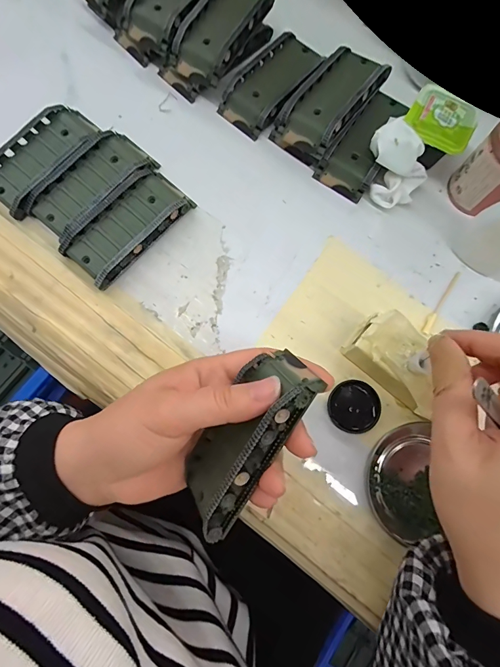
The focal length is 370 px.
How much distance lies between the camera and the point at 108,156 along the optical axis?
0.286 metres

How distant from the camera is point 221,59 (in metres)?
0.288

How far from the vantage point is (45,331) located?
0.868 ft

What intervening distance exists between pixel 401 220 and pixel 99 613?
1.044 ft

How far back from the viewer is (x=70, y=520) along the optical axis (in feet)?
0.752

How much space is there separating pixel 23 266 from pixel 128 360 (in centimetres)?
10.4

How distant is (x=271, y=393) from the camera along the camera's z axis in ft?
0.588

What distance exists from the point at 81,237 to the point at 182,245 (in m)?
0.073

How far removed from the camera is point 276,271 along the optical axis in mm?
285

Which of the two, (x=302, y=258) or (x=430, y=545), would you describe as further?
(x=302, y=258)

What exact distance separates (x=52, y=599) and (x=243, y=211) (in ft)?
0.874

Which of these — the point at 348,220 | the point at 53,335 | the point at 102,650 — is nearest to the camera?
the point at 102,650

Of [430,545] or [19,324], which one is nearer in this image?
[430,545]

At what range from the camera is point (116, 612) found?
7.13 inches

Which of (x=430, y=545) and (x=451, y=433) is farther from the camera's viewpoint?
(x=430, y=545)

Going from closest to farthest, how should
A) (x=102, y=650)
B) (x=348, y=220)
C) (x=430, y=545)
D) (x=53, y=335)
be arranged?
(x=102, y=650) < (x=430, y=545) < (x=53, y=335) < (x=348, y=220)

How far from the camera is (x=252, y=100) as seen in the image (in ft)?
1.000

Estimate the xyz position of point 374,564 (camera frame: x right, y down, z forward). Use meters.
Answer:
(0.080, 0.149, 0.240)

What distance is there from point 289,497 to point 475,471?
12.0 cm

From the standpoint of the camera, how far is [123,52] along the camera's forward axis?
32.2 centimetres

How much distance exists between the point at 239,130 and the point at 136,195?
0.353 feet

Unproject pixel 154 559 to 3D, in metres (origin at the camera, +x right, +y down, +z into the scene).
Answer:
(-0.075, 0.177, 0.291)

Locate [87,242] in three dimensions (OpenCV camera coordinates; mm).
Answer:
(-119, -66, 272)
